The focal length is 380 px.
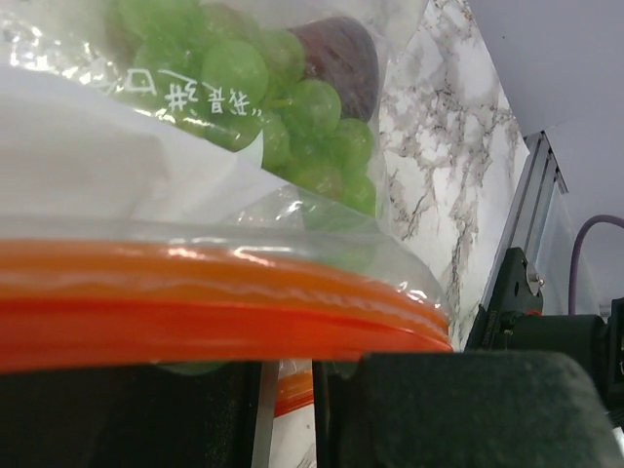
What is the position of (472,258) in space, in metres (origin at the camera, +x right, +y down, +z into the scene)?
(0.119, 0.015, 0.289)

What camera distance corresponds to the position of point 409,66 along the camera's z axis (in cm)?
26.8

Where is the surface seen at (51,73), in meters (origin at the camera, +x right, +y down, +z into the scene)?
(-0.076, -0.048, 0.109)

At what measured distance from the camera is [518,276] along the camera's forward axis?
1.074 ft

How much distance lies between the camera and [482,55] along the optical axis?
37.9cm

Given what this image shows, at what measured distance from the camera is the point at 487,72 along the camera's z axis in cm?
38.3

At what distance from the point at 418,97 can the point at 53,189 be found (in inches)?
9.31

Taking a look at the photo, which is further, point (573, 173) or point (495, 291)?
point (573, 173)

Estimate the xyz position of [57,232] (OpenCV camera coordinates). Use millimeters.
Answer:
(-69, -2, 102)

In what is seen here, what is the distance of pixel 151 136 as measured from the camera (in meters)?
0.119

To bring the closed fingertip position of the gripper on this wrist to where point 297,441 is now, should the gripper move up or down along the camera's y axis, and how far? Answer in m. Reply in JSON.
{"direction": "down", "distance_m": 0.062}

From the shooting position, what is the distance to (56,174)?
105mm

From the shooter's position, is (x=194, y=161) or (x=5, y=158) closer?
(x=5, y=158)

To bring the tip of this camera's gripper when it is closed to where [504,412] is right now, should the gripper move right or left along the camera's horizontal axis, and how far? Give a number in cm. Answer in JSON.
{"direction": "right", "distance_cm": 2.2}

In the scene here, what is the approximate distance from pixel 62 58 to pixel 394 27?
0.215 meters

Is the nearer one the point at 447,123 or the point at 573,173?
the point at 447,123

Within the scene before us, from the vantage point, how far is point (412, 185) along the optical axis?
0.244m

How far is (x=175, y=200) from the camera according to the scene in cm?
12.0

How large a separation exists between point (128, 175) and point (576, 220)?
0.563 metres

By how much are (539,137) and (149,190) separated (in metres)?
0.494

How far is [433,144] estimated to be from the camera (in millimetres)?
273

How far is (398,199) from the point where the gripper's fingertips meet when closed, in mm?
107

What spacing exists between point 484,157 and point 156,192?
0.303 meters

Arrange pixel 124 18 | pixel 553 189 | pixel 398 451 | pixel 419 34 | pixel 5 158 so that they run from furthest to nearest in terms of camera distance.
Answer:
pixel 553 189, pixel 419 34, pixel 124 18, pixel 5 158, pixel 398 451

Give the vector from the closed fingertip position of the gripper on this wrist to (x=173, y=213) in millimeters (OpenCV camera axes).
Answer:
(-37, -27, -31)

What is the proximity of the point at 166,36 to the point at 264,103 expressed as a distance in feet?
0.127

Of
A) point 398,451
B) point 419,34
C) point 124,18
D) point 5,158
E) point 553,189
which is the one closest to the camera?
point 398,451
